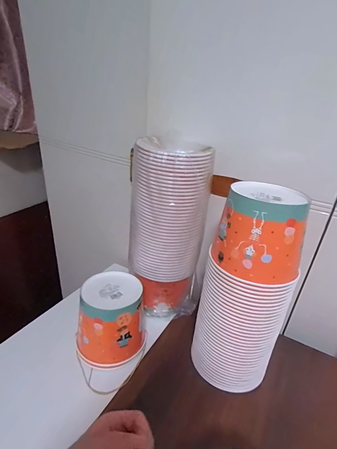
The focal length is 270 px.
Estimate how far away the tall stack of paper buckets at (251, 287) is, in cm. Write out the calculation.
Opposite edges: (270, 184), (228, 392)
True size ~ 39.7 cm
Size in pixels = sqrt((270 - 228)**2 + (392 - 184)**2) = 212 px
Distance from the camera = focal length * true size / size in pixels = 270 * 39.7 / 212 = 50.6 cm
